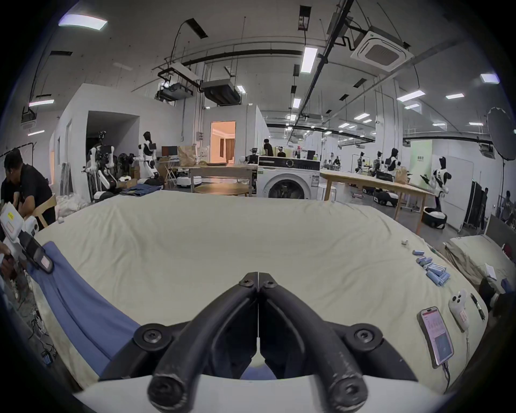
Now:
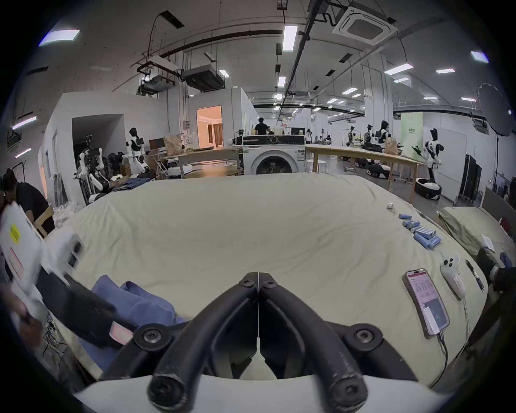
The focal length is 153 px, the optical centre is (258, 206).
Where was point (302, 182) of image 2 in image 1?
[319, 212]
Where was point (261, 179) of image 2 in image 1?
[277, 204]
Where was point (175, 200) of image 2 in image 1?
[187, 217]
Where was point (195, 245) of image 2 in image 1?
[215, 277]
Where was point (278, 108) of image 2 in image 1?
[290, 129]
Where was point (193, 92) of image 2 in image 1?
[209, 104]
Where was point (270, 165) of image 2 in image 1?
[282, 188]
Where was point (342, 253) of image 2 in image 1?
[365, 294]
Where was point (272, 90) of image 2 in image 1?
[286, 111]
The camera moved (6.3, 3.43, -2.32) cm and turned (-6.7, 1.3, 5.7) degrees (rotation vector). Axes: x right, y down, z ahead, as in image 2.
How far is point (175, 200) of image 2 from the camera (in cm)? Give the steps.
Same point in image 1: (187, 217)
Lens distortion: too large to triangulate
Estimated depth ~ 62.6 cm
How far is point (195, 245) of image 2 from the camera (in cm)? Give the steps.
Same point in image 1: (215, 277)
Lens distortion: too large to triangulate
Estimated depth ~ 34.4 cm
